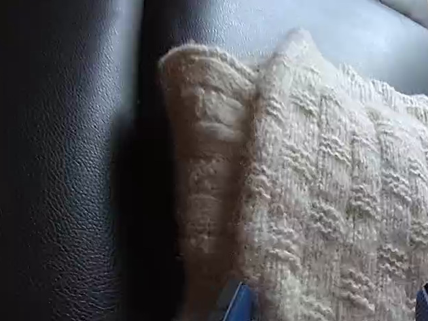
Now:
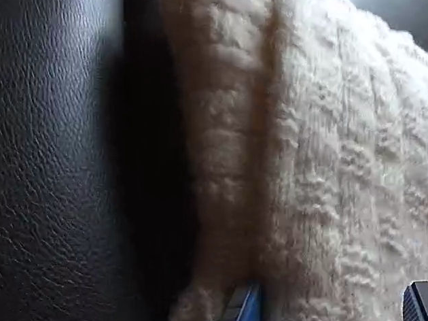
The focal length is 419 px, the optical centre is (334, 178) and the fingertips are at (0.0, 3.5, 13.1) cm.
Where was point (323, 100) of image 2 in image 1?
[296, 162]
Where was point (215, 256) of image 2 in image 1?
[192, 298]
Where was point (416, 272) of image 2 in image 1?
out of view
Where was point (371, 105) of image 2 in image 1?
[347, 166]
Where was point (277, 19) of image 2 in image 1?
[258, 92]
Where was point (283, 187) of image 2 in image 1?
[256, 229]
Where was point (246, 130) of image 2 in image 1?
[223, 193]
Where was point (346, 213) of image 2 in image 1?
[307, 266]
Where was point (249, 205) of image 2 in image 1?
[222, 254]
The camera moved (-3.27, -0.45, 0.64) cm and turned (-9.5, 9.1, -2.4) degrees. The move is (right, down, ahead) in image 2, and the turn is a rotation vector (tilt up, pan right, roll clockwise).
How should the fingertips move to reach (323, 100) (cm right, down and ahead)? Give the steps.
Match in image 1: (296, 162)
Lens distortion: small
Corrected for the turn = (296, 162) rotated by (9.5, -9.1, 2.4) degrees = (228, 87)
Parallax in x = 228 - 323 = -95 px
Pixels from centre = 228 - 334 = -106 px
Depth = (focal length * move right - pixels from centre * move ahead) / parallax = (419 * (-3.27) - (-106) * 0.64) / (-95) = (-1370.13 - (-67.84)) / (-95) = -1302.29 / (-95) = 13.7 cm
Right of the camera = (x - centre x) * depth / focal length = (323 - 334) * 13.7 / 419 = -0.4 cm
Down from the camera = (y - centre y) * depth / focal length = (100 - 178) * 13.7 / 419 = -2.6 cm
Offset = (right, down, depth) - fingertips = (-0.4, -2.6, 13.7) - (0.0, 3.5, 13.1) = (-0.4, -6.1, 0.6) cm
Would closing now pinch that exact spot? no
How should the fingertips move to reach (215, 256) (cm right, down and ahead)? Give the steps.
Match in image 1: (192, 298)
Lens distortion: large, but it has little effect on this depth
Corrected for the turn = (192, 298) rotated by (9.5, -9.1, 2.4) degrees = (115, 224)
Parallax in x = 115 - 215 = -100 px
Pixels from centre = 115 - 334 = -219 px
Depth = (focal length * move right - pixels from centre * move ahead) / parallax = (419 * (-3.27) - (-219) * 0.64) / (-100) = (-1370.13 - (-140.16)) / (-100) = -1229.97 / (-100) = 12.3 cm
Right of the camera ≈ -3.6 cm
Down from the camera ≈ 2.4 cm
Offset = (right, down, depth) - fingertips = (-3.6, 2.4, 12.3) - (0.0, 3.5, 13.1) = (-3.6, -1.1, -0.8) cm
Would closing now pinch that exact spot? maybe
